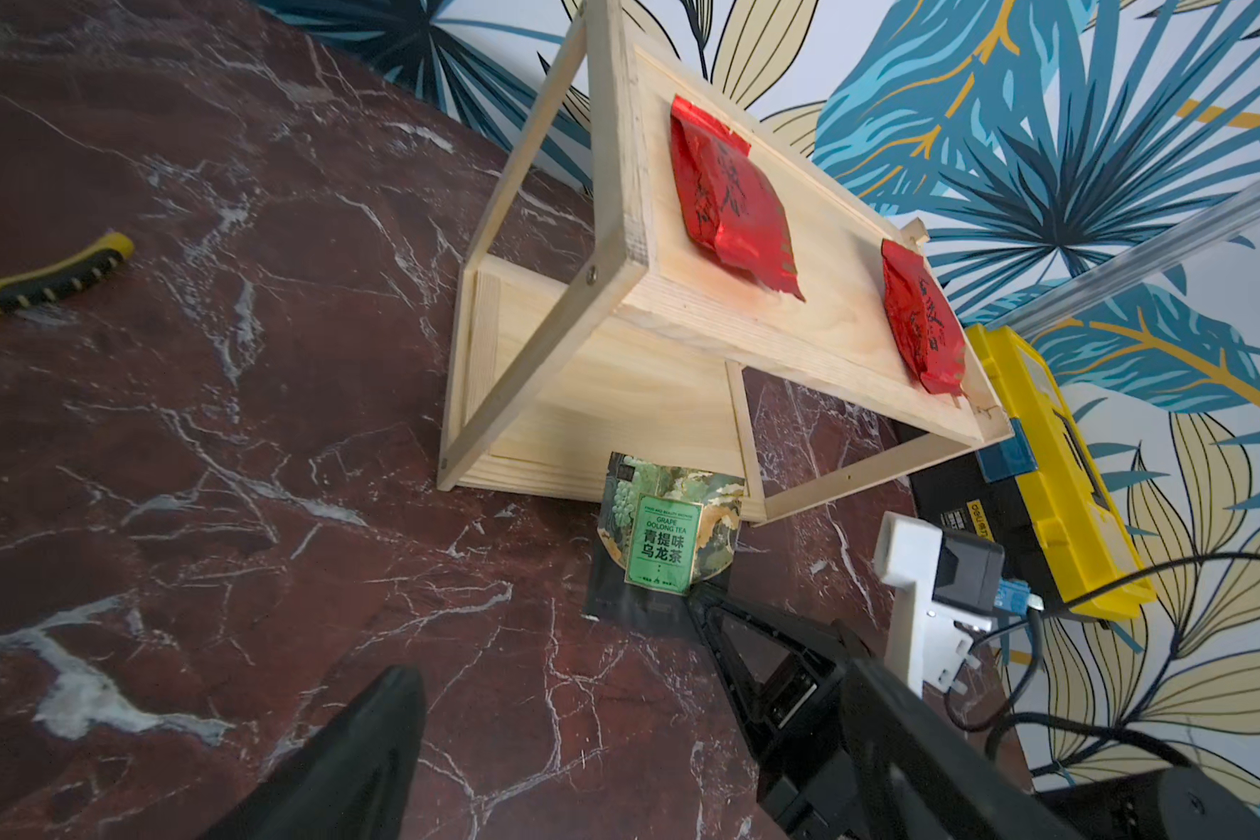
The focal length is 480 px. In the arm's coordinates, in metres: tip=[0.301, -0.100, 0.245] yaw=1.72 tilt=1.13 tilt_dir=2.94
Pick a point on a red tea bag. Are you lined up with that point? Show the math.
Red tea bag: pixel (730, 204)
Going straight down, the gripper lands at: (373, 706)
Gap right in the picture: about 0.049 m
Gap up in the picture: about 0.173 m
Picture right, in the arm's axes = (cos(yaw), sin(yaw)) = (cos(1.72), sin(1.72)) = (-0.149, 0.989)
Picture up, in the arm's axes = (-sin(yaw), cos(yaw)) = (-0.989, -0.149)
Move = gap right * picture right + gap up * picture up = 0.049 * (-0.149, 0.989) + 0.173 * (-0.989, -0.149) = (-0.178, 0.023) m
Target = tip + move = (0.301, -0.100) + (-0.178, 0.023) = (0.123, -0.077) m
Distance to move = sqrt((-0.178)^2 + 0.023^2) = 0.179 m
Lined up (within 0.02 m)? 0.179 >= 0.02, so no
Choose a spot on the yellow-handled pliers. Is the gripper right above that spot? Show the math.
Yellow-handled pliers: pixel (86, 272)
Going straight down, the gripper lands at: (373, 706)
Gap right in the picture: about -0.187 m
Gap up in the picture: about 0.178 m
Picture right, in the arm's axes = (cos(yaw), sin(yaw)) = (cos(1.72), sin(1.72)) = (-0.149, 0.989)
Picture up, in the arm's axes = (-sin(yaw), cos(yaw)) = (-0.989, -0.149)
Move = gap right * picture right + gap up * picture up = -0.187 * (-0.149, 0.989) + 0.178 * (-0.989, -0.149) = (-0.148, -0.211) m
Target = tip + move = (0.301, -0.100) + (-0.148, -0.211) = (0.153, -0.311) m
Distance to move = sqrt((-0.148)^2 + (-0.211)^2) = 0.258 m
Lined up (within 0.02 m)? 0.258 >= 0.02, so no
